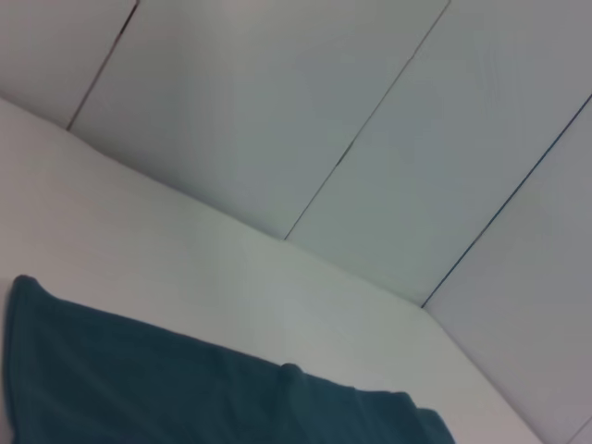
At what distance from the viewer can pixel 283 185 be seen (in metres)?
0.939

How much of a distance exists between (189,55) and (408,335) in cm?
56.6

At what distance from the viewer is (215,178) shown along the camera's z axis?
0.893 meters

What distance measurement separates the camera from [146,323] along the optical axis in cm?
49.3

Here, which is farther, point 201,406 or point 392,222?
point 392,222

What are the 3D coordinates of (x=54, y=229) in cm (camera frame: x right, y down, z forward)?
(-22.6, 0.4, 54.6)

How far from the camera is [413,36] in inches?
34.98

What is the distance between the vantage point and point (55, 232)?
54.2 cm

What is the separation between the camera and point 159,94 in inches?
31.95

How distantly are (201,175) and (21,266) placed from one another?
44.2cm

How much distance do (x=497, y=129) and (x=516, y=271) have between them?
0.861ft

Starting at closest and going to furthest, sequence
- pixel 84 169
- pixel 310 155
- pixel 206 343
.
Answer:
1. pixel 206 343
2. pixel 84 169
3. pixel 310 155

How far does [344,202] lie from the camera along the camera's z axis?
993 millimetres

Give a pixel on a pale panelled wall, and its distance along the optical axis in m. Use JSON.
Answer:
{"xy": [370, 139], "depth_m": 0.950}

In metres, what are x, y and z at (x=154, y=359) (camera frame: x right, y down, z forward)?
(-0.109, 0.108, 0.457)

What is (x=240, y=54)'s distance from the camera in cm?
82.0

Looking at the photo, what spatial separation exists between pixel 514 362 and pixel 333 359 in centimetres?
47.1

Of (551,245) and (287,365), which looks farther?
(551,245)
